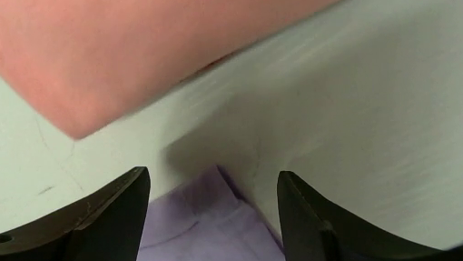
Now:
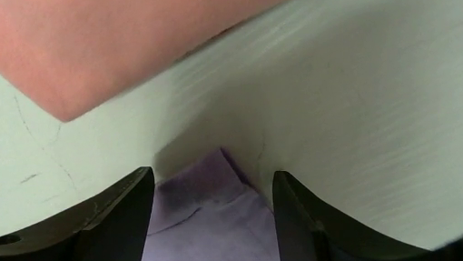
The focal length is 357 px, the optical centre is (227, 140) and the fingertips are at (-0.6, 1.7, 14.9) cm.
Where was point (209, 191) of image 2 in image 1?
[206, 205]
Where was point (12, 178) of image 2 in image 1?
[30, 190]
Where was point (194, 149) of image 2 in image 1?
[193, 166]
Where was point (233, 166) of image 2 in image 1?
[229, 183]
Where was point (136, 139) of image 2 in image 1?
[141, 157]
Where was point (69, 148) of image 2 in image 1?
[81, 164]
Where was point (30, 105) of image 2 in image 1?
[48, 125]
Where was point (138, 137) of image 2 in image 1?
[142, 155]
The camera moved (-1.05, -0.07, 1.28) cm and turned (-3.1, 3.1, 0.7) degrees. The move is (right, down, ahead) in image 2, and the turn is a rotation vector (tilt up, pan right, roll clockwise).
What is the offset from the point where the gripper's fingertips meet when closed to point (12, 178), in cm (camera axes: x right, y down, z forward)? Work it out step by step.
Same point in image 1: (30, 190)
Lens distortion: small
Without the rotation = (30, 190) rotated by (3.1, -3.1, -0.7) degrees = (6, 174)
Disparity in x = 6 - 12 = -6 px, too small to triangulate
Depth by eye ≈ 17.7 cm
Right of the camera = (x - centre x) · depth / focal length = (12 - 227) · 17.7 / 357 = -10.7 cm
Down from the camera = (y - centre y) · depth / focal length = (178 - 140) · 17.7 / 357 = 1.9 cm
Offset = (right, down, depth) - fingertips = (-10.7, 1.9, 17.7) - (-0.6, 1.7, 14.9) = (-10.1, 0.2, 2.8) cm
Between the fingers? no
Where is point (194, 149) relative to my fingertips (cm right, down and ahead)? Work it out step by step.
Same point in image 1: (193, 166)
Lens distortion: small
Without the rotation = (193, 166) rotated by (3.1, -3.1, -0.7) degrees = (174, 147)
Disparity in x = 174 - 194 = -20 px
Pixels from centre = 174 - 227 = -53 px
Depth = (focal length · move right - pixels from centre · move ahead) / disparity = (357 · (-1.05) - (-53) · 1.28) / (-20) = (-374.85 - (-67.84)) / (-20) = -307.01 / (-20) = 15.4 cm
Right of the camera = (x - centre x) · depth / focal length = (194 - 227) · 15.4 / 357 = -1.4 cm
Down from the camera = (y - centre y) · depth / focal length = (149 - 140) · 15.4 / 357 = 0.4 cm
Offset = (right, down, depth) - fingertips = (-1.4, 0.4, 15.4) - (-0.6, 1.7, 14.9) = (-0.8, -1.3, 0.5) cm
Between the fingers? maybe
